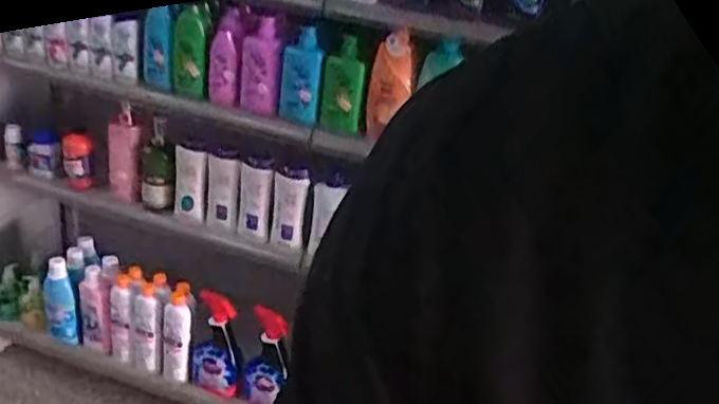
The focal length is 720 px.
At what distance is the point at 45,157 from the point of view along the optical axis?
1.875 m

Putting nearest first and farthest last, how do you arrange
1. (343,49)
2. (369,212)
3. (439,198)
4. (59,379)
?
(369,212)
(439,198)
(343,49)
(59,379)

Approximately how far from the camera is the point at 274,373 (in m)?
1.798

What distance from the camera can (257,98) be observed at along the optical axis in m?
1.712

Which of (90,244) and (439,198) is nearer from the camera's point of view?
(439,198)

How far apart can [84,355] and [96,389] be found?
0.346ft

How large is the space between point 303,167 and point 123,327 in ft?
2.074

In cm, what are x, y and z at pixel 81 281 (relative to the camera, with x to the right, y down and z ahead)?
(-75.4, 21.7, 194.3)

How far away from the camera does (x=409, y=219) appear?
0.303 meters

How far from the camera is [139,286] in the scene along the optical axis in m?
1.911

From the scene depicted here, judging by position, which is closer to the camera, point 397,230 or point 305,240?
point 397,230

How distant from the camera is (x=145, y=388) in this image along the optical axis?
6.125ft

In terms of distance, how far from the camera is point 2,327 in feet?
6.389

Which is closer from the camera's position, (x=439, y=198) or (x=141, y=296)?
(x=439, y=198)

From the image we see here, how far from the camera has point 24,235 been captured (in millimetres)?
2055

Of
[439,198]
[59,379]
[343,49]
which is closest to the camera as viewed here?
[439,198]

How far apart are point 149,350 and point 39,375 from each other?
34.7 centimetres

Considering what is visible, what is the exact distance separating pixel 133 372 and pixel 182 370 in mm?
126

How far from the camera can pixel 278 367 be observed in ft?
5.809

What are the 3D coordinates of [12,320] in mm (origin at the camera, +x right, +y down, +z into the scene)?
(-955, 327, 1968)

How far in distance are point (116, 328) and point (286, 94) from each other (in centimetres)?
74.0

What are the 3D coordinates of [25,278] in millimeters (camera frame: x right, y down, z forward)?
(-920, 211, 1973)

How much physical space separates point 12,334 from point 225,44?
101.3 centimetres
